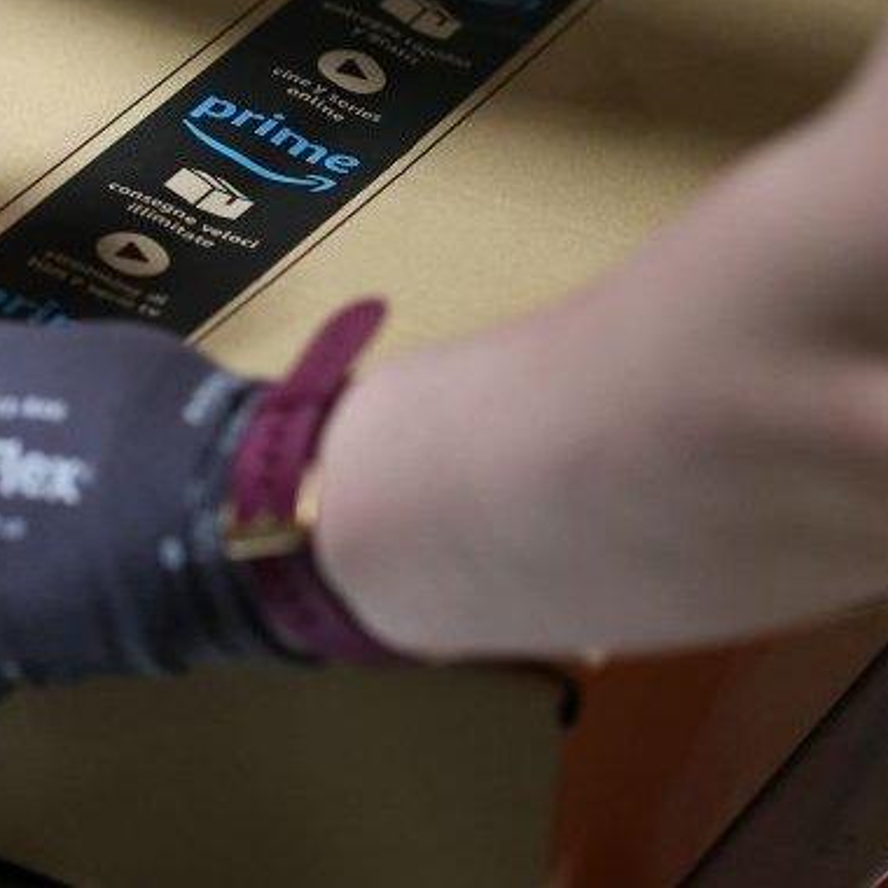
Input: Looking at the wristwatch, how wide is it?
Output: 20mm
